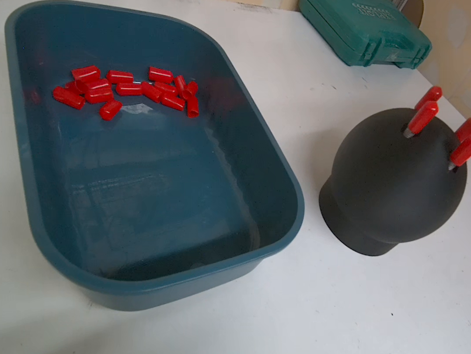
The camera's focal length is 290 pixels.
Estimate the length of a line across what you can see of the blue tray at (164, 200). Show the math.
Actual size ≈ 16.9 cm
Opposite edges: (21, 166), (267, 127)
Apparent size = √((267 - 21)² + (166 - 127)²) = 249 px
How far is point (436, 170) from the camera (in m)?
0.24
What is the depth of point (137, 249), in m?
0.22
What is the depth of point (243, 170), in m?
0.28
